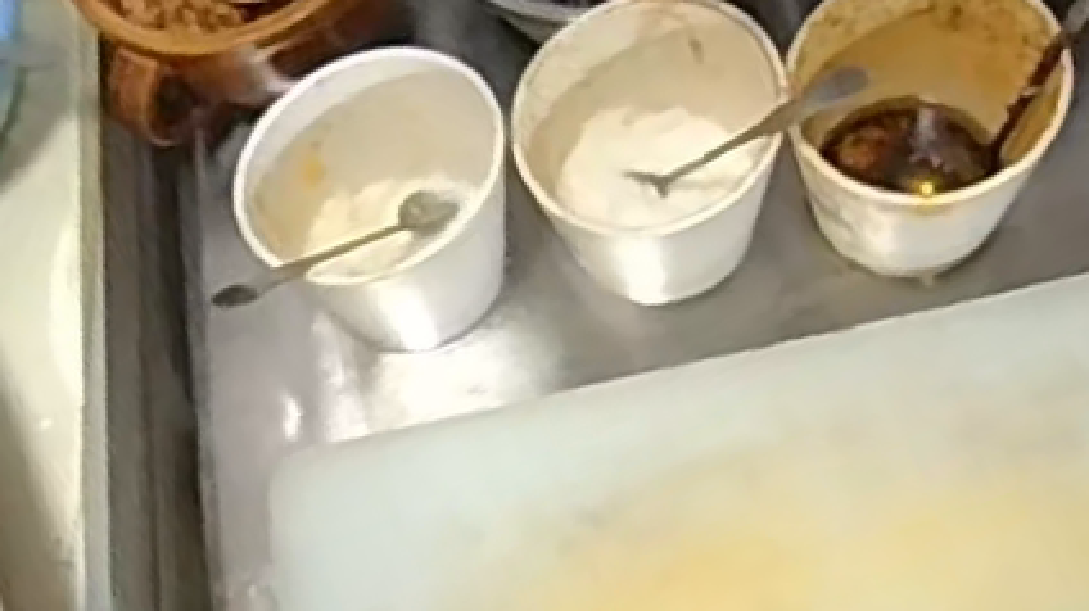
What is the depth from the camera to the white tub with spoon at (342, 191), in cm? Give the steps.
Edge pixels: (387, 47), (387, 351)
Real size across the view ≈ 13.7 cm
Size in pixels = 351 - 47 = 304 px
Focal length ≈ 1540 px
Depth = focal length * real size / size in pixels = 1540 * 13.7 / 304 = 69.4 cm
